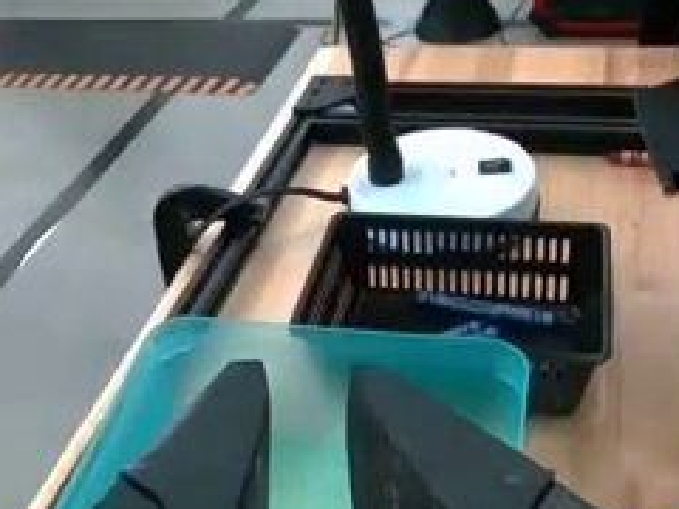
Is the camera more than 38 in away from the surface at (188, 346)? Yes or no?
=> no
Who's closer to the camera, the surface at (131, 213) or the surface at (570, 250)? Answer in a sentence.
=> The surface at (570, 250) is the nearer one.
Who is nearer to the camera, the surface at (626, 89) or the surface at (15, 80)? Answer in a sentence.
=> The surface at (626, 89) is nearer.
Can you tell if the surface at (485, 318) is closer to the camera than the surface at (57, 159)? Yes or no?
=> yes
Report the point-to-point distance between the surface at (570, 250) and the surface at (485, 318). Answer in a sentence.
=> I get 2.4 in.
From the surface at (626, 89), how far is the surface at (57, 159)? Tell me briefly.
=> Approximately 81.7 in.
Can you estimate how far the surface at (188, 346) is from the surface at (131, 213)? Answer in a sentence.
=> It comes to 72.8 in.
